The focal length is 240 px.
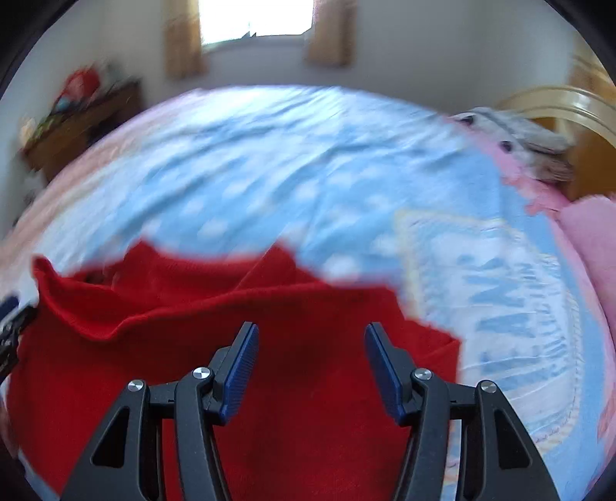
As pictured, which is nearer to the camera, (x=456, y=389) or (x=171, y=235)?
(x=456, y=389)

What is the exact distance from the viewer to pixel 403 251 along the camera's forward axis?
0.22 meters

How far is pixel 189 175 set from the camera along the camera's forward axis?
0.30 meters

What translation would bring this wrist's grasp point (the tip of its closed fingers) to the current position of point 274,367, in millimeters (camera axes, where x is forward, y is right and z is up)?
(11, -24, -29)

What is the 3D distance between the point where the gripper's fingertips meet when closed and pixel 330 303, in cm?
3.9

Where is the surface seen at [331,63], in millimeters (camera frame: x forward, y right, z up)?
(1184, 145, 1389)

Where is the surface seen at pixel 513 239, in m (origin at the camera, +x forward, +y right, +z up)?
(0.248, 0.296, 0.038)

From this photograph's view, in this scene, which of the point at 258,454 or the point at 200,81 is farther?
the point at 200,81

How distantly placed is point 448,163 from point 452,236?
0.786 ft

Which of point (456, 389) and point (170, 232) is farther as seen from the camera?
point (170, 232)

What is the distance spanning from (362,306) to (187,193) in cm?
25.3

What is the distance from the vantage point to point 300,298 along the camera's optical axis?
0.529ft

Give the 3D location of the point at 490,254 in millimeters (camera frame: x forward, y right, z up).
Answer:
(225, 218, 13)

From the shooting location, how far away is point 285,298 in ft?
0.52

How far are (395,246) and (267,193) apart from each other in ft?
0.51

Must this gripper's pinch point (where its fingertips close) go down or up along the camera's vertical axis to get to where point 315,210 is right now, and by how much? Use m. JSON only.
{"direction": "up", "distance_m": 0.094}

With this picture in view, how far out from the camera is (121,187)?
28.3cm

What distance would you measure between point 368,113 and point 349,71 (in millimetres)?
1165

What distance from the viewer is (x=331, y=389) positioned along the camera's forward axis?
0.13 metres

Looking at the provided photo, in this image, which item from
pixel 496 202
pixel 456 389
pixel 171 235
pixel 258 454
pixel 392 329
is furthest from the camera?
pixel 496 202

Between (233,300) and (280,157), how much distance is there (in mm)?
260

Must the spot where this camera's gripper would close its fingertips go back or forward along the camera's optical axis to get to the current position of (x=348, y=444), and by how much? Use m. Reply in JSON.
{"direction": "back", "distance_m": 0.027}

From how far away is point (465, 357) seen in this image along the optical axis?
152 millimetres

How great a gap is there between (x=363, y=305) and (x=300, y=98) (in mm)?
791

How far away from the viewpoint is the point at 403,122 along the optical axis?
21.36 inches

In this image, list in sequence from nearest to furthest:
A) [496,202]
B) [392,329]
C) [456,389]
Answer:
[456,389]
[392,329]
[496,202]

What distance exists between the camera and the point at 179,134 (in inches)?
16.63
